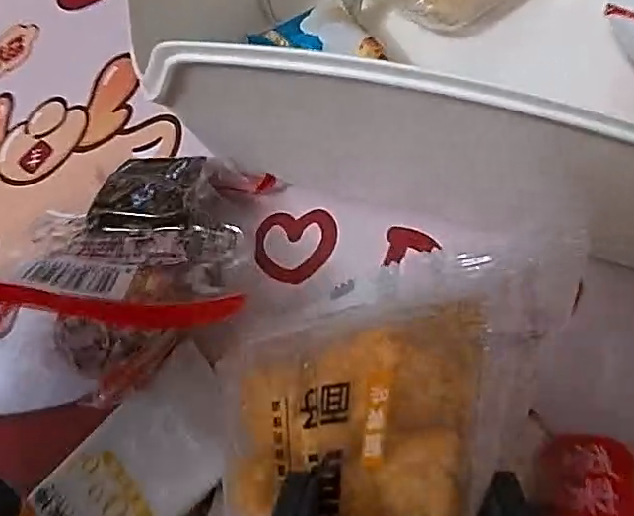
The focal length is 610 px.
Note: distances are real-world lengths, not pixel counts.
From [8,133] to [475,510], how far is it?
27.3 centimetres

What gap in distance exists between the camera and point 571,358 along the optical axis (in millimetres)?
186

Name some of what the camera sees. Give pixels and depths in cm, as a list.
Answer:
- white bin (595, 144): 12.7 cm

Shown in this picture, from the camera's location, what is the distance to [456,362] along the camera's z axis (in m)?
0.123

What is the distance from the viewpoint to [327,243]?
0.216 metres

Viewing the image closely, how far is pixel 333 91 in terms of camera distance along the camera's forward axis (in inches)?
5.76

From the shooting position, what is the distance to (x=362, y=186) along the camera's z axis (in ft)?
0.670

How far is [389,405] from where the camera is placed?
0.121 meters

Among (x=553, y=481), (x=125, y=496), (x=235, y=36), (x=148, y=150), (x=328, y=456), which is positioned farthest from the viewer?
(x=148, y=150)

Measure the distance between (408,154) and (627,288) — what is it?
9.3 cm

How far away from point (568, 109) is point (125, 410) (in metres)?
0.158

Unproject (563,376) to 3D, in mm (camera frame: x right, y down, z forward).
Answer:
(81, 38, 184)

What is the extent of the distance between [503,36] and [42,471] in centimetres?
25.5

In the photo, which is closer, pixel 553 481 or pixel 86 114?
pixel 553 481

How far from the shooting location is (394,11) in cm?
24.9

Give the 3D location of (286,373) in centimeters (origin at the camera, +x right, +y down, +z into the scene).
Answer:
(-0.8, 2.7, 14.3)

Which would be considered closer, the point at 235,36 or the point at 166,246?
the point at 166,246

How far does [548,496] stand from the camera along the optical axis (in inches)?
5.75
